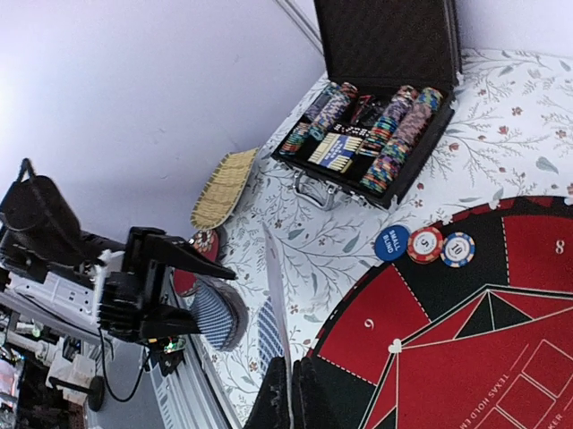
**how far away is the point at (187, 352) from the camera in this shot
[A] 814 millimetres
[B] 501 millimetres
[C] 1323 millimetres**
[B] 501 millimetres

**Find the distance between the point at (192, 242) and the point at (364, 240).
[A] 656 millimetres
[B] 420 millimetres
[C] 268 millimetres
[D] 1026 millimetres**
[B] 420 millimetres

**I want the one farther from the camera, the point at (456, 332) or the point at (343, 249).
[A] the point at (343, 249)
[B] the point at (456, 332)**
[A] the point at (343, 249)

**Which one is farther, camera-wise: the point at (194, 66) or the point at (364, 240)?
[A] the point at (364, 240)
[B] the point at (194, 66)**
[B] the point at (194, 66)

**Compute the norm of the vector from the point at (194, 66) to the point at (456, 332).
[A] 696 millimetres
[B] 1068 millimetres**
[A] 696 millimetres

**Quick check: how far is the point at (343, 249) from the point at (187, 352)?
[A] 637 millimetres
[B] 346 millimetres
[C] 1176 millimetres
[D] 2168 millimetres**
[B] 346 millimetres

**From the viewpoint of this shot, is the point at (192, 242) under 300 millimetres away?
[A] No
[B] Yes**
[A] No

